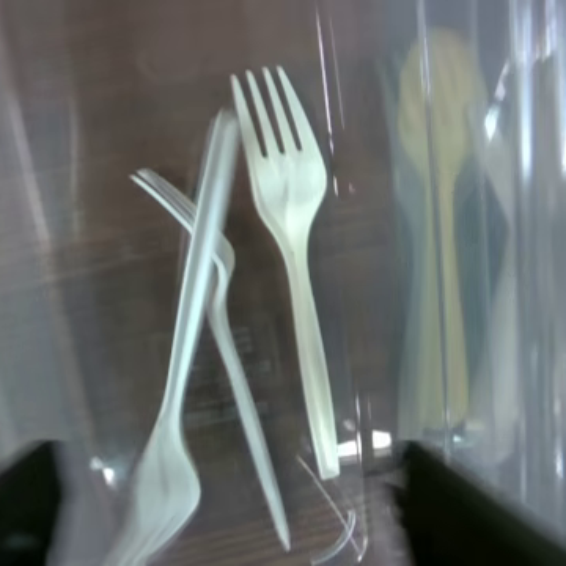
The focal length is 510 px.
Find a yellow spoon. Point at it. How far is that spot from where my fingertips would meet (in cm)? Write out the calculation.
Where the fingertips would meet: pixel (229, 465), depth ≈ 9.5 cm
Yellow spoon: pixel (456, 77), depth ≈ 18.8 cm
Forward = object depth − fingertip depth = 18.8 − 9.5 = 9.3 cm
Right of the fingertips ≈ 8.3 cm
Down from the fingertips ≈ -11.0 cm
Total distance = √(forward² + right² + down²) = √(9.3² + 8.3² + (-11.0)²) = 16.6 cm
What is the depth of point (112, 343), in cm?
19.6
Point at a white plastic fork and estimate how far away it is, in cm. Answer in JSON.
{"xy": [288, 173], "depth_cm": 18.9}
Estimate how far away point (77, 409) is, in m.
0.200
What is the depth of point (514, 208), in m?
0.202
